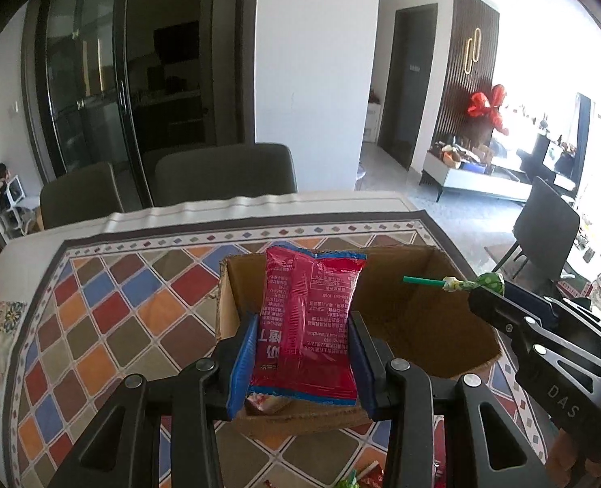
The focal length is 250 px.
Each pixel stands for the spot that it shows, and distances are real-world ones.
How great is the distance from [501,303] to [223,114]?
1491 millimetres

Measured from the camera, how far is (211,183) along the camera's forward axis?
0.584 metres

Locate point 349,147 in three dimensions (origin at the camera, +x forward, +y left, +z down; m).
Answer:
(1.323, -0.275, -0.547)

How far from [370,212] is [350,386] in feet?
1.667

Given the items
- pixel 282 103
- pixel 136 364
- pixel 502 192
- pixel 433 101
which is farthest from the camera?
pixel 502 192

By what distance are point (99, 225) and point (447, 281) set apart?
725mm

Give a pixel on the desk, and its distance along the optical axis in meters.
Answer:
(122,303), 0.335 meters

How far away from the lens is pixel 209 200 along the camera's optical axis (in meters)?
0.593

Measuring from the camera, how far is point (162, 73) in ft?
7.600

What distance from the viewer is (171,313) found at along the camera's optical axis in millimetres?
334

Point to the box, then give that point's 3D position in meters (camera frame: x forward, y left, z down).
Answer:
(386, 324), at (0.326, -0.122, 0.113)

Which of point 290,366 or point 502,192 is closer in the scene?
point 290,366

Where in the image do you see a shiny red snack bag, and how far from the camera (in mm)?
[309,328], 108 mm

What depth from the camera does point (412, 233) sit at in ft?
1.688

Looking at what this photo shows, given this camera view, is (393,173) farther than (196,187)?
Yes

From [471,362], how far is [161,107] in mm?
3435

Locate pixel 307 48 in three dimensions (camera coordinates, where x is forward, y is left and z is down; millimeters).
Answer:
(917, -30, -936)

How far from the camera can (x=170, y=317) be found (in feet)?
1.079

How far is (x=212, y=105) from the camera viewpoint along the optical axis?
1237 mm

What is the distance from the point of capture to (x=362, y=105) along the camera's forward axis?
3.806ft
